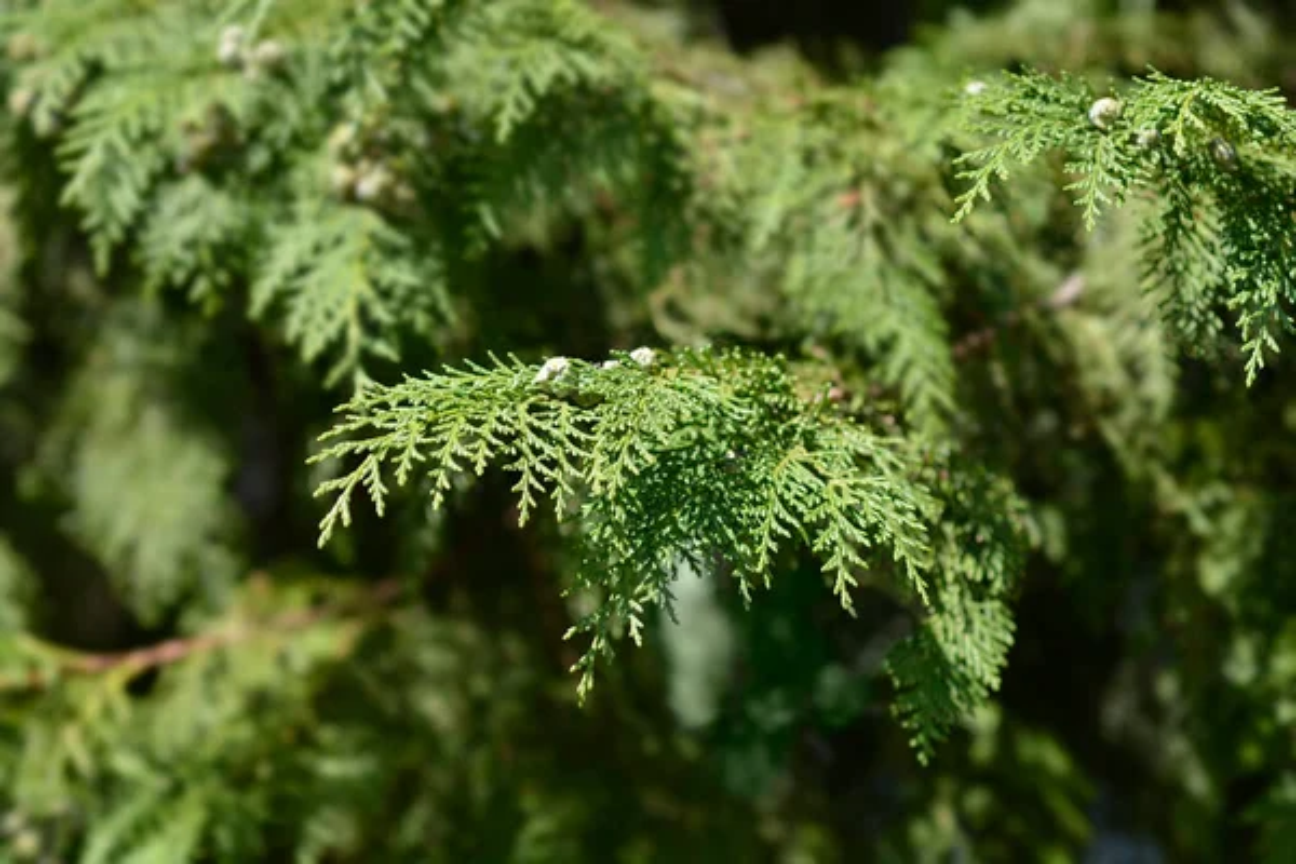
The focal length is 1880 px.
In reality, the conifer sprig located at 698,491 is 4.1 inches wide.
